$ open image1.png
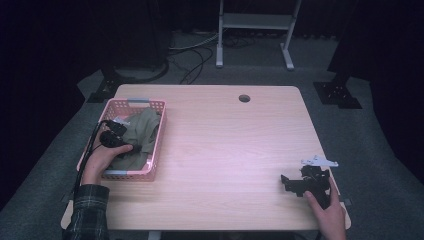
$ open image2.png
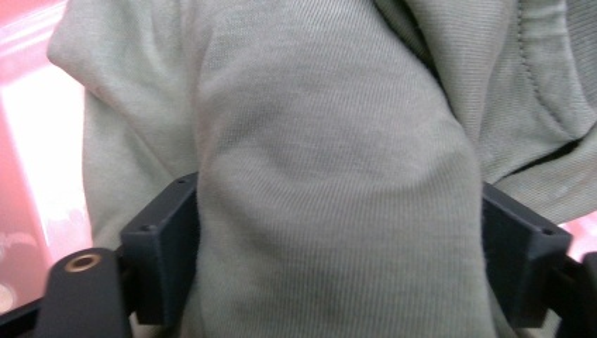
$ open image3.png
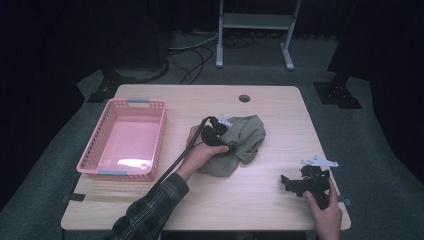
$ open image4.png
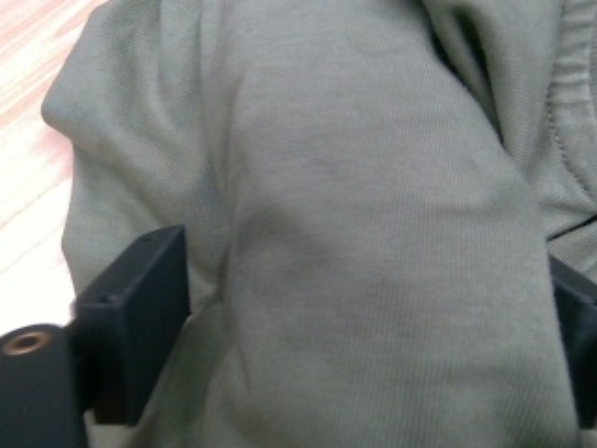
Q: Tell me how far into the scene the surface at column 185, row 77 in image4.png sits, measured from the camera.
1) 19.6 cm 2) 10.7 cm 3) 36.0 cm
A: 2)
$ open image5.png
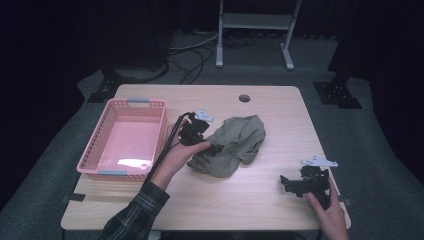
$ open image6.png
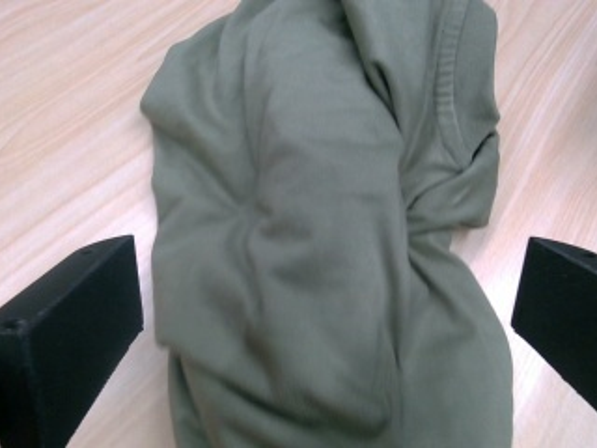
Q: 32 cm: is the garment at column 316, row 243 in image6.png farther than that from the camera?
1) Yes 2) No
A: 2)
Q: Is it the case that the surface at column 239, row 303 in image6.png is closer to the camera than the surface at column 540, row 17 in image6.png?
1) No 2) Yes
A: 2)
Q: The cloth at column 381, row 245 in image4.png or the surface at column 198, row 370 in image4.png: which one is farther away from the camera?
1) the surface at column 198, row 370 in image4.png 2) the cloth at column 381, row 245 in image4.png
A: 1)
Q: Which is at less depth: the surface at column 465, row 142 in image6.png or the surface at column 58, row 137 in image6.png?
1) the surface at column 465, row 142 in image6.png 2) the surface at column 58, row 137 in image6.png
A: 1)
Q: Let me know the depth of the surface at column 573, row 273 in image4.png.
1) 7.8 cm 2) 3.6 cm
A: 1)
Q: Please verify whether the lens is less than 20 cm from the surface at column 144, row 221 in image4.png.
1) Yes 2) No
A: 1)
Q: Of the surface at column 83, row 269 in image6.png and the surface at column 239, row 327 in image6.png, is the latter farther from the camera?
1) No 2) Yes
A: 2)
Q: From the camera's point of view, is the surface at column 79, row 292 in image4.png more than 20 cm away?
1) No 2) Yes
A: 1)
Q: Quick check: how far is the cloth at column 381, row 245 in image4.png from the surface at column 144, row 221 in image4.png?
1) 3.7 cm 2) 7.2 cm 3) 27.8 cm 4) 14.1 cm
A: 2)
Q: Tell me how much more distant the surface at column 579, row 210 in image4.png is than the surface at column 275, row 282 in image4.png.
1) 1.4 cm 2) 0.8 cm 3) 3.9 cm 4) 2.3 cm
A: 3)
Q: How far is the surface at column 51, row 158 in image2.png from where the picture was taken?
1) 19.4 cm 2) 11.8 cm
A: 2)
